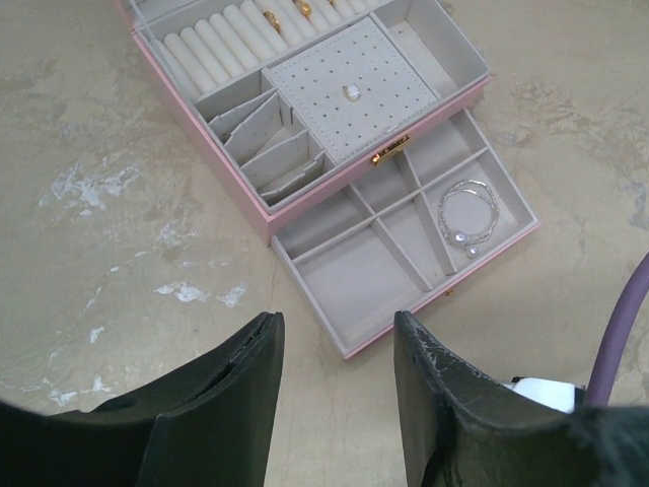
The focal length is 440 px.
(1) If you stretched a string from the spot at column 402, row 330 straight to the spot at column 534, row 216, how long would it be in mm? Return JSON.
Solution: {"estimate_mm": 326}
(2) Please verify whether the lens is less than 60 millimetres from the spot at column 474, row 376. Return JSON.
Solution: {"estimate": false}
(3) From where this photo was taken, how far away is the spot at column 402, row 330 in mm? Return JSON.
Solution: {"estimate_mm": 119}
